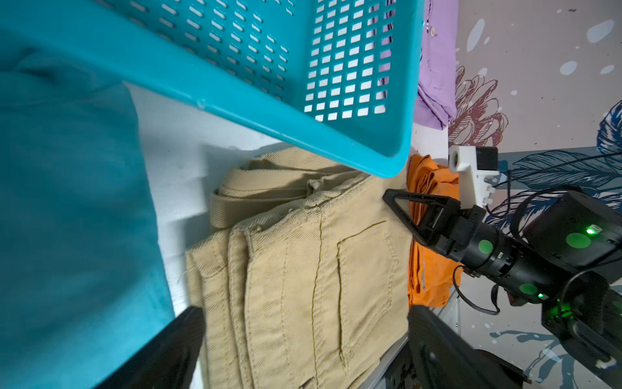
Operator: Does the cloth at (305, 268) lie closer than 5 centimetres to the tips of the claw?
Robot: no
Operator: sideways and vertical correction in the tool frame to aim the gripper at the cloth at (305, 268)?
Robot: left by 0.3 centimetres, down by 6.6 centimetres
